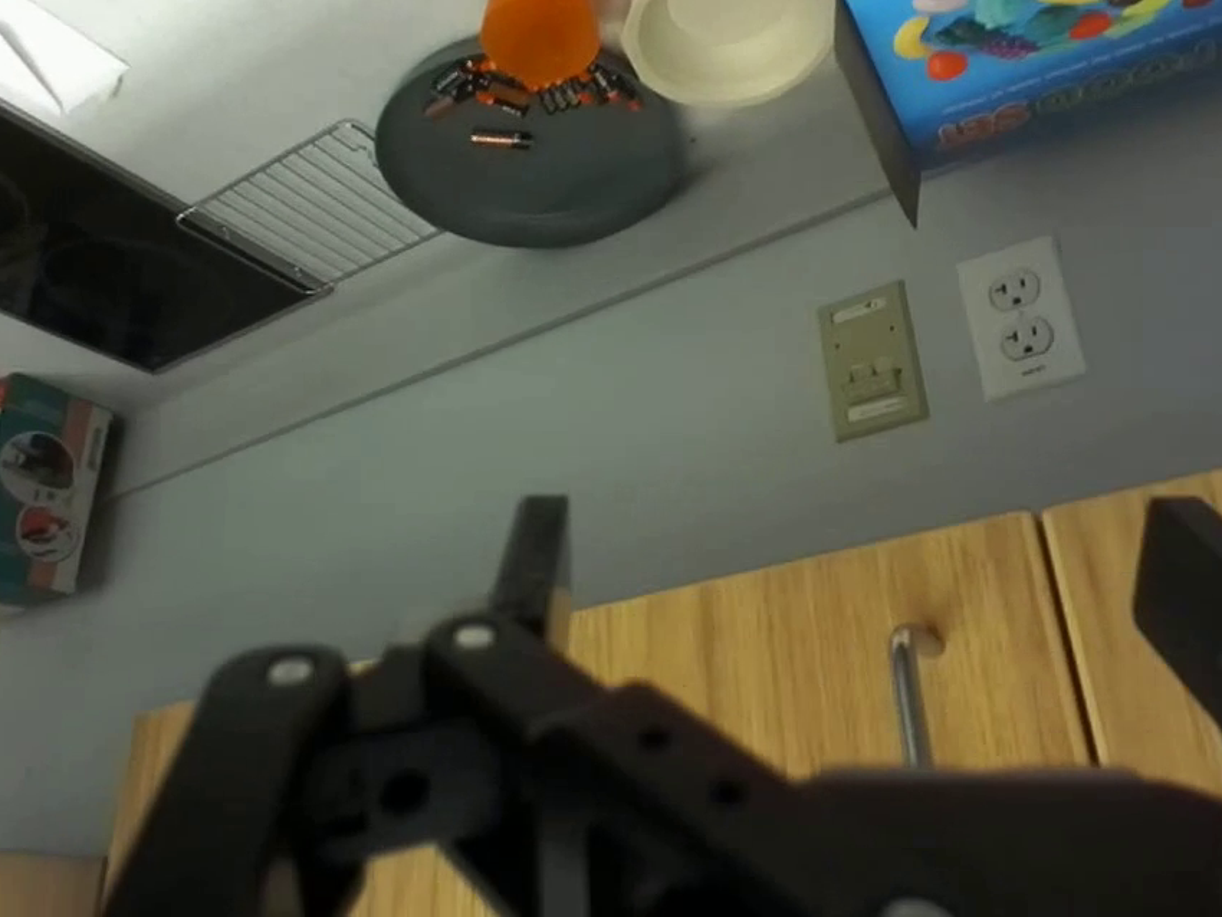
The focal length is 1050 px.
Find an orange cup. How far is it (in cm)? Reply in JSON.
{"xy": [538, 35], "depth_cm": 69.9}
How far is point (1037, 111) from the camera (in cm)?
67.7
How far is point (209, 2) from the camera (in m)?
0.767
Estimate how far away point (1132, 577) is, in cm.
30.0
